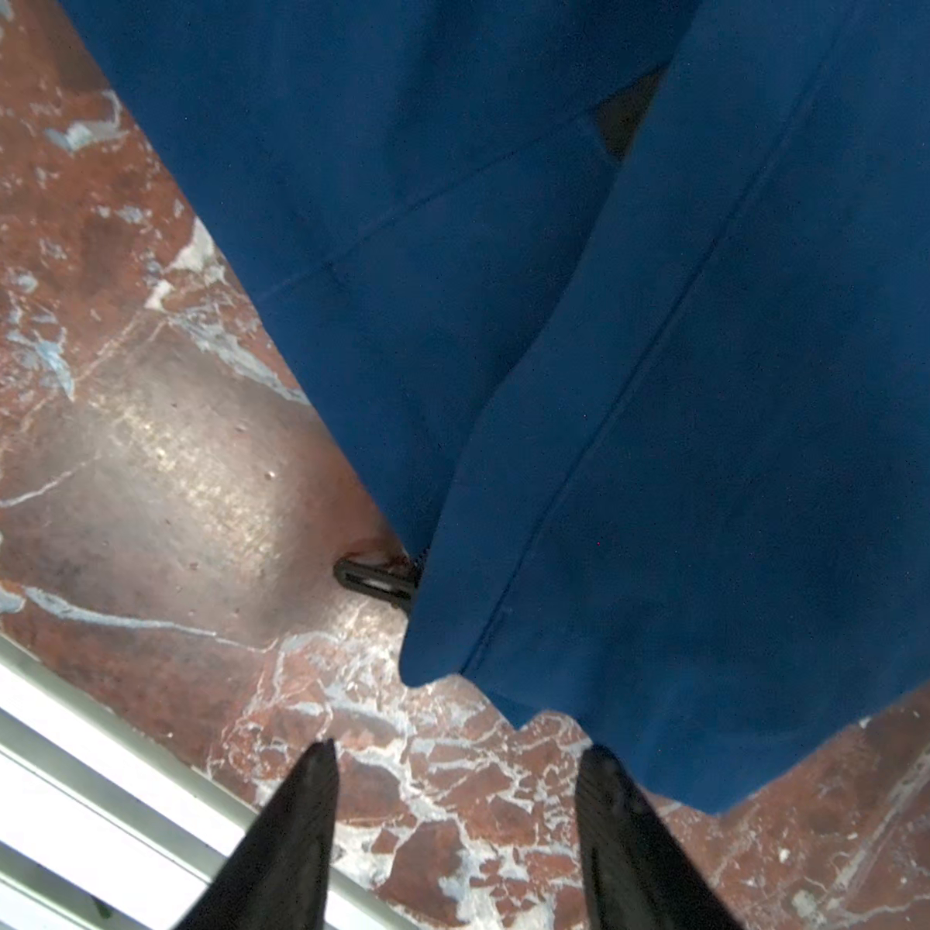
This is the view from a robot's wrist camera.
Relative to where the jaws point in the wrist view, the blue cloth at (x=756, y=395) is 4.6 cm up.
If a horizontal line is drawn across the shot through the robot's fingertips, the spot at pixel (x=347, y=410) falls above it.
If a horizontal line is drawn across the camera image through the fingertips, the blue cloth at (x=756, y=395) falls above it.
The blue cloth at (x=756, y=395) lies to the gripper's right.
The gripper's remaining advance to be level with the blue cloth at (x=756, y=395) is 5.7 cm.
